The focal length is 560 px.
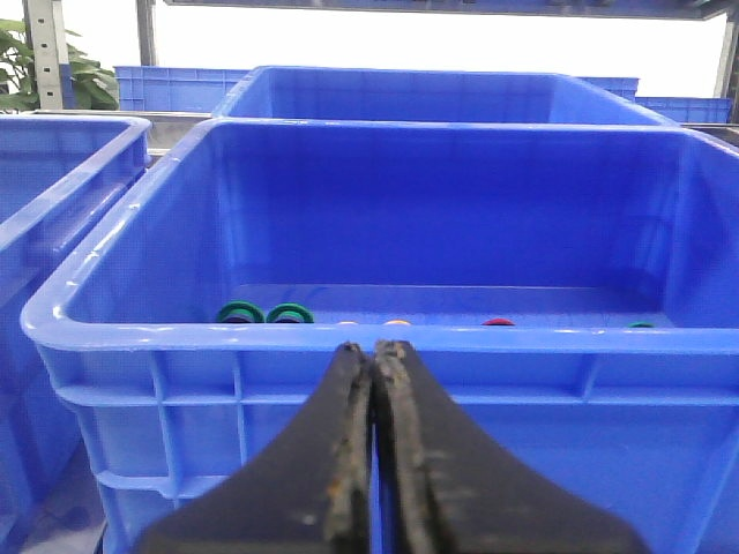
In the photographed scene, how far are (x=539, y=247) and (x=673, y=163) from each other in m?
0.133

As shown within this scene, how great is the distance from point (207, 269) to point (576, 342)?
308 millimetres

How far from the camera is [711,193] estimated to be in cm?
45.6

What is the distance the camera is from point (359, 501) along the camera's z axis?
0.070 metres

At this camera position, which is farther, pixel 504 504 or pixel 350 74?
pixel 350 74

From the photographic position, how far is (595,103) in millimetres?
667

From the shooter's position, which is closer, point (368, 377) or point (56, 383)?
point (368, 377)

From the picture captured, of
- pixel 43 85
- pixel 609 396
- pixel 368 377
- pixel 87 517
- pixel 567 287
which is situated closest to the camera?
pixel 368 377

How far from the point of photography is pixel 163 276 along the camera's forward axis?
0.338 metres

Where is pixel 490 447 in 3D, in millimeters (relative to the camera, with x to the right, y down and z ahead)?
(16, 27, 78)

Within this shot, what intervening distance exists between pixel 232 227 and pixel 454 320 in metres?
0.215

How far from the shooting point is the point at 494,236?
0.530 meters

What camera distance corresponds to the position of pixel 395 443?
0.084 metres

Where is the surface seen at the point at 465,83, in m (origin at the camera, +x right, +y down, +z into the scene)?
(0.132, -0.233, 0.788)

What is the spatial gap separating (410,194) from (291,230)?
0.373ft

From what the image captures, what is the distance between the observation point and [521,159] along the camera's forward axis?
1.632 ft

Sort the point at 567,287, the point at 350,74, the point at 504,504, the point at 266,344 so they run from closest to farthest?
1. the point at 504,504
2. the point at 266,344
3. the point at 567,287
4. the point at 350,74

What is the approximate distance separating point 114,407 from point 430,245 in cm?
35.5

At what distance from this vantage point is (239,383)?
212 mm

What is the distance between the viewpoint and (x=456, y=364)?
213mm

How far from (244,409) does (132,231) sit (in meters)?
0.127

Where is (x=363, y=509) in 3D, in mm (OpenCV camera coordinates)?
(-1, 32, 72)

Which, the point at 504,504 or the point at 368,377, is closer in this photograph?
the point at 504,504
